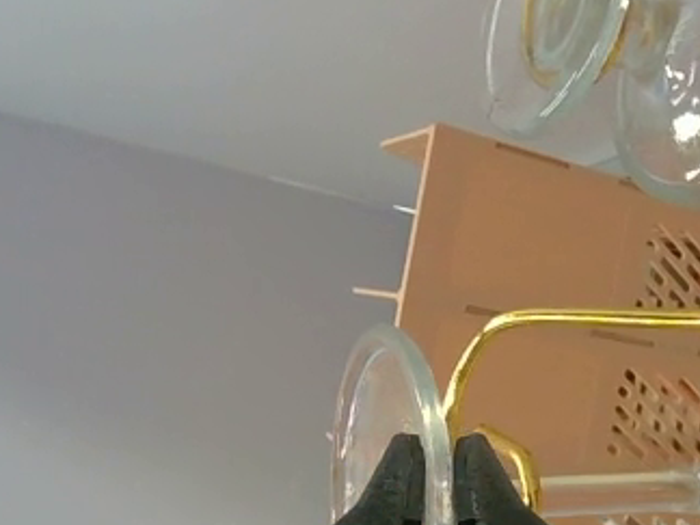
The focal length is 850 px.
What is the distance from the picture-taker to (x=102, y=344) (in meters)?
0.93

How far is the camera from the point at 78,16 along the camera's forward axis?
65.4 cm

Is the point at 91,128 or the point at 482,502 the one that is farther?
the point at 91,128

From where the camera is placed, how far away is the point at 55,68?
76.4cm

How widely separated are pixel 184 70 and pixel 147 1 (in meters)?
0.11

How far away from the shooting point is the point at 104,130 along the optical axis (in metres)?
0.93

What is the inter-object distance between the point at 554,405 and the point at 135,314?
2.032 ft

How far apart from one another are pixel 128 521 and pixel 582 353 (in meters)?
0.65

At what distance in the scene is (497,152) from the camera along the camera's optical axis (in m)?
0.41

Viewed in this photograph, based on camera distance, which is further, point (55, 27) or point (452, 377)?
point (55, 27)

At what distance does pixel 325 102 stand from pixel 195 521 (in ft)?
1.60

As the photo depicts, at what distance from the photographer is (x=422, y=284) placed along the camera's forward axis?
1.316 ft

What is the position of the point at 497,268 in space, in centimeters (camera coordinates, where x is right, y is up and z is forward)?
(7.3, -0.3, 41.4)

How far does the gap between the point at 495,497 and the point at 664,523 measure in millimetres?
404

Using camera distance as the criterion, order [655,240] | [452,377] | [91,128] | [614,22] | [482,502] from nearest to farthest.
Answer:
[482,502] → [614,22] → [452,377] → [655,240] → [91,128]

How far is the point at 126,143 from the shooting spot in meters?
0.96

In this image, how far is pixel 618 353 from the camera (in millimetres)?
440

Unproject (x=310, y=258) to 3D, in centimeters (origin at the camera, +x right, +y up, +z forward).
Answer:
(-4.5, 0.3, 102.2)

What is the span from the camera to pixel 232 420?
38.06 inches

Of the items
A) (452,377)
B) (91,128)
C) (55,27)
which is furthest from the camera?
(91,128)

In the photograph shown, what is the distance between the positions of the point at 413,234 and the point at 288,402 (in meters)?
0.62

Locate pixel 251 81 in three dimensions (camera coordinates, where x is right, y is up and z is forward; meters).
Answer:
(-0.077, 0.145, 0.720)

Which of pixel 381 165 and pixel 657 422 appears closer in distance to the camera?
pixel 657 422
